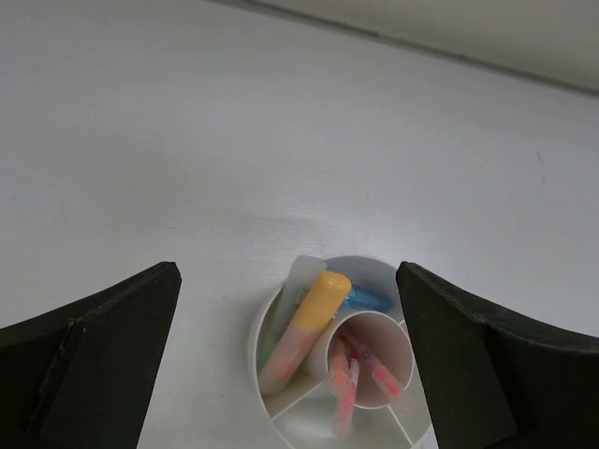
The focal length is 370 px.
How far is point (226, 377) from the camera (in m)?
0.32
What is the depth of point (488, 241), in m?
0.42
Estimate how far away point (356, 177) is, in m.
0.40
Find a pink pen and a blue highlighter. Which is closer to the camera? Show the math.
Pink pen: pixel (386, 381), depth ≈ 23.6 cm
Blue highlighter: pixel (360, 298), depth ≈ 28.5 cm
Compare the depths: 23.6 < 28.5
Closer to the camera: pink pen
